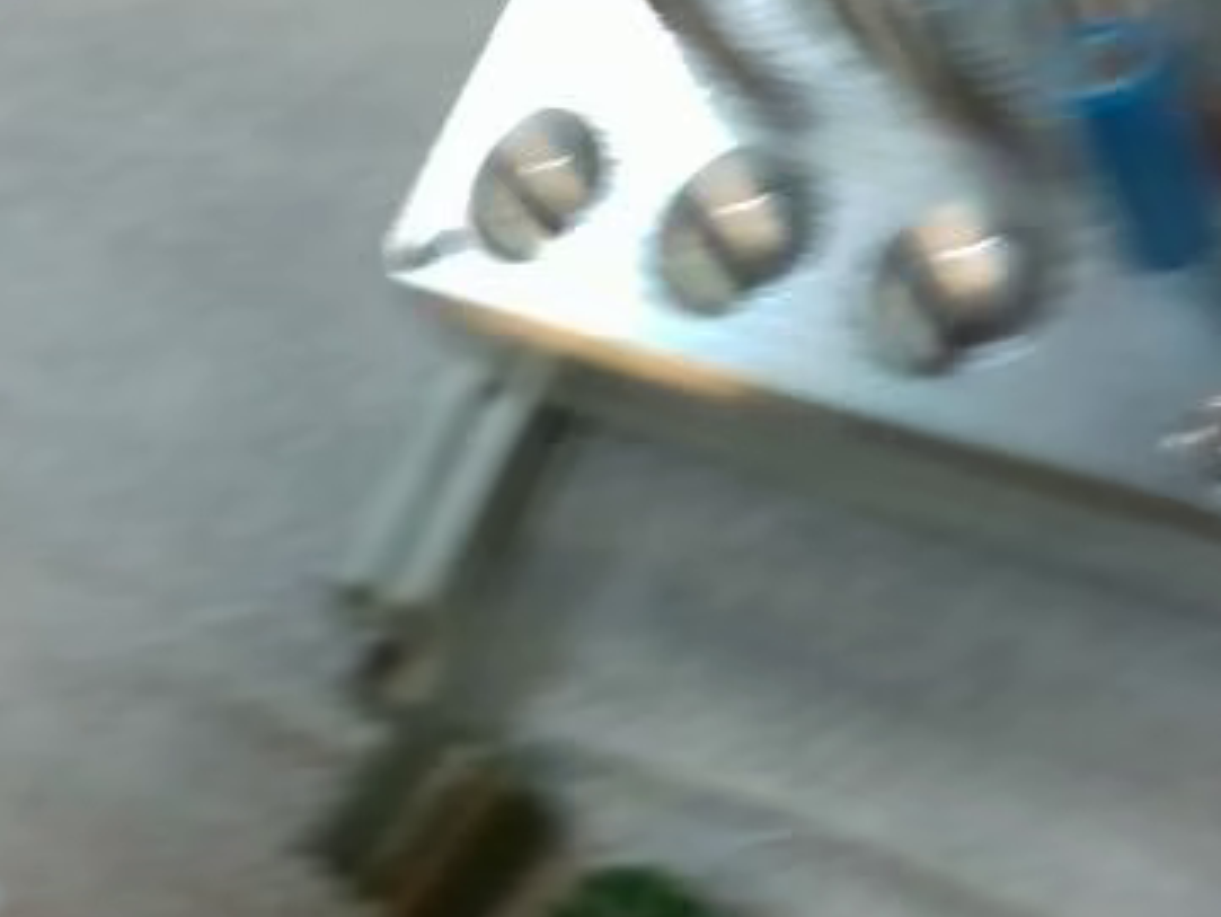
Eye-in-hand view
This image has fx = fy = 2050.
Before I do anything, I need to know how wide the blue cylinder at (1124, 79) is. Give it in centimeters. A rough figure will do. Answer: 2 centimeters.
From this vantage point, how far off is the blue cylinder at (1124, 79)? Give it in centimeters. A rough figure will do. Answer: 33 centimeters.
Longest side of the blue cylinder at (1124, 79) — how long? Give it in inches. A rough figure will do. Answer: 2 inches.
